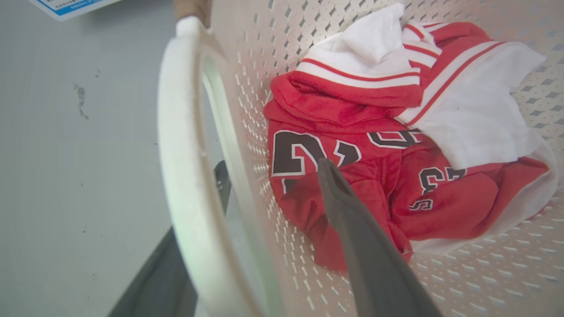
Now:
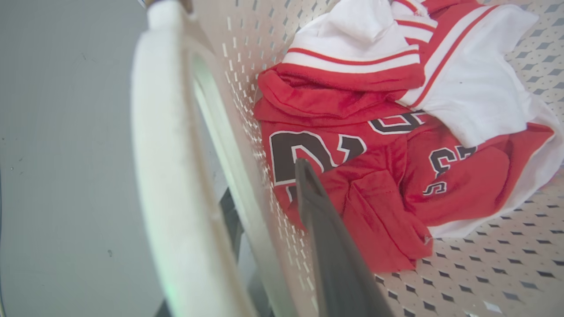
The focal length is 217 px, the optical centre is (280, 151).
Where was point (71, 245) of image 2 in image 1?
out of view
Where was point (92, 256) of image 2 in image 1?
out of view
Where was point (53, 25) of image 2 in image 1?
out of view
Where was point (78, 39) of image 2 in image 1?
out of view
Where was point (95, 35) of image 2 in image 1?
out of view
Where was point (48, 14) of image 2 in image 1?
out of view
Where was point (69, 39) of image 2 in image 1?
out of view
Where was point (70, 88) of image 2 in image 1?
out of view
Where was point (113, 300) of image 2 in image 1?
out of view
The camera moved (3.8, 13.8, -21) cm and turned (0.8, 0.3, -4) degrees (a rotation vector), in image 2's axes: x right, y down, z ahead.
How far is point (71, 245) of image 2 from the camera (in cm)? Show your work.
In image 1: out of view, so can't triangulate
Depth ≈ 42.1 cm
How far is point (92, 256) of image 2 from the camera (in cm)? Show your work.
In image 1: out of view, so can't triangulate
Depth ≈ 41.8 cm
